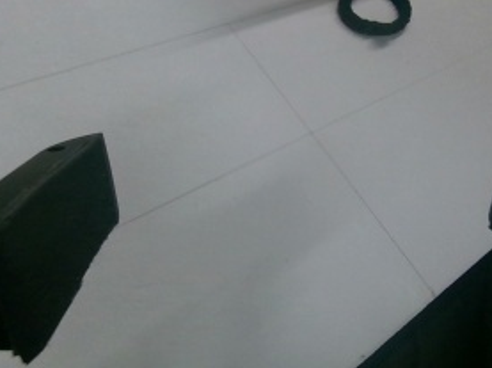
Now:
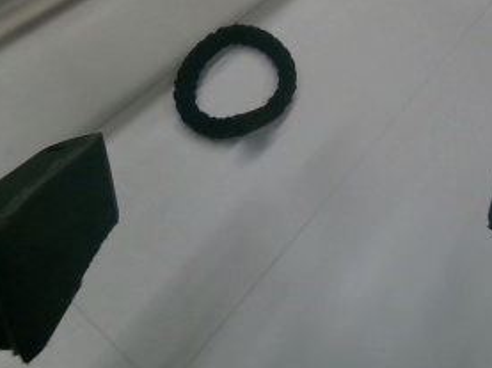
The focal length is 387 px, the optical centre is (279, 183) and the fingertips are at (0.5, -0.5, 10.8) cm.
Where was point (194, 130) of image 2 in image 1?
[345, 24]
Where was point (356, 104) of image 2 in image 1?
[442, 43]
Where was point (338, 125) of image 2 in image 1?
[429, 50]
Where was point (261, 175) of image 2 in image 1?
[380, 58]
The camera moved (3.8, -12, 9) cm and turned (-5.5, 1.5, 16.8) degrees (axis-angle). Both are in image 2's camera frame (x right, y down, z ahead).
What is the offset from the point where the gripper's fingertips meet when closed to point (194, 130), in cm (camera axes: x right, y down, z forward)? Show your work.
In image 1: (345, 24)
Lens distortion: small
Without the rotation = (345, 24) rotated by (5.5, -1.5, -16.8) degrees = (281, -32)
Parallax in y = -32 - 130 = -162 px
Pixels from centre = -32 - 183 = -215 px
Depth = (focal length · move down - pixels from centre · move ahead) / parallax = (387 · (-12) - (-215) · 9) / (-162) = (-4644 - (-1935)) / (-162) = -2709 / (-162) = 16.7 cm
Right of the camera = (x - centre x) · depth / focal length = (194 - 279) · 16.7 / 387 = -3.7 cm
Down from the camera = (y - centre y) · depth / focal length = (130 - 183) · 16.7 / 387 = -2.3 cm
Offset = (right, down, depth) - fingertips = (-3.7, -2.3, 16.7) - (0.5, -0.5, 10.8) = (-4.2, -1.8, 5.9) cm
Would closing now pinch that exact spot? no
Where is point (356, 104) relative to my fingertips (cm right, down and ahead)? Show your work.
In image 1: (442, 43)
Lens distortion: small
Without the rotation = (442, 43) rotated by (5.5, -1.5, -16.8) degrees = (383, -41)
Parallax in y = -41 - 104 = -145 px
Pixels from centre = -41 - 183 = -224 px
Depth = (focal length · move down - pixels from centre · move ahead) / parallax = (387 · (-12) - (-224) · 9) / (-145) = (-4644 - (-2016)) / (-145) = -2628 / (-145) = 18.1 cm
Right of the camera = (x - centre x) · depth / focal length = (356 - 279) · 18.1 / 387 = 3.6 cm
Down from the camera = (y - centre y) · depth / focal length = (104 - 183) · 18.1 / 387 = -3.7 cm
Offset = (right, down, depth) - fingertips = (3.6, -3.7, 18.1) - (0.5, -0.5, 10.8) = (3.1, -3.2, 7.3) cm
Would closing now pinch that exact spot? no
